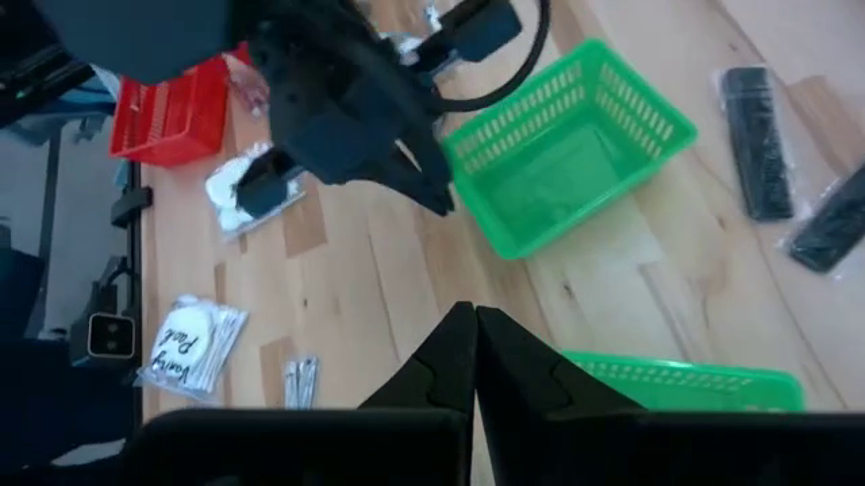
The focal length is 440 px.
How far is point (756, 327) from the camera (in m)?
0.289
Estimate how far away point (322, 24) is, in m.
0.198
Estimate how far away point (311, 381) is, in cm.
37.9
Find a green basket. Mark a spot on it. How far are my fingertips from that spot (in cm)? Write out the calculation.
Where the fingertips would meet: pixel (475, 319), depth: about 10.9 cm
Green basket: pixel (560, 149), depth: about 37.1 cm
Ahead = object depth - fingertip depth = 37.1 - 10.9 = 26.2 cm
Right of the fingertips: about 9.7 cm
Down from the fingertips: about -10.0 cm
Total distance = sqrt(ahead^2 + right^2 + down^2) = sqrt(26.2^2 + 9.7^2 + (-10.0)^2) = 29.7 cm
